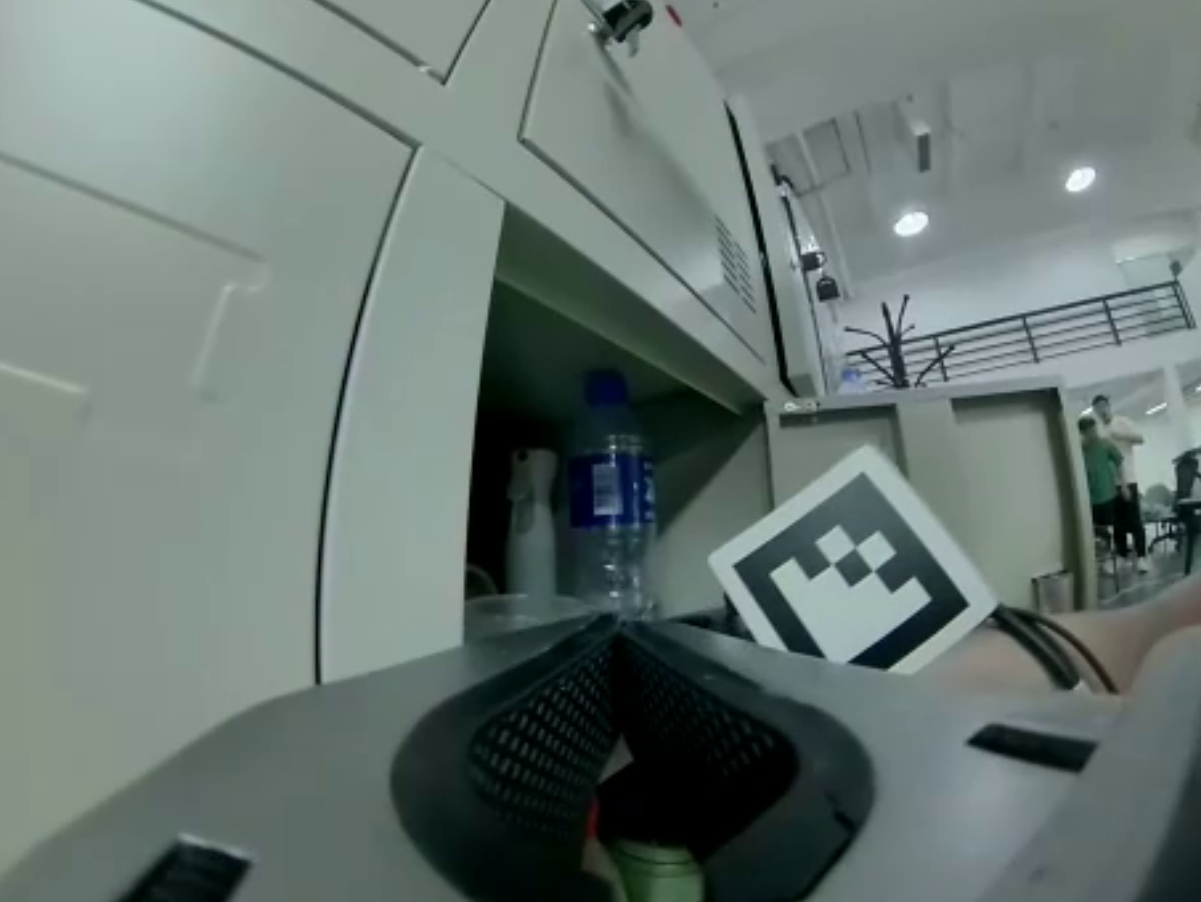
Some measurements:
### What does the blue label at pixel 613,492 measure across (centimeters)?
around 5.6 centimetres

### What's the distance from my viewpoint to the blue label at pixel 613,492 (centimeters)?
around 25.7 centimetres

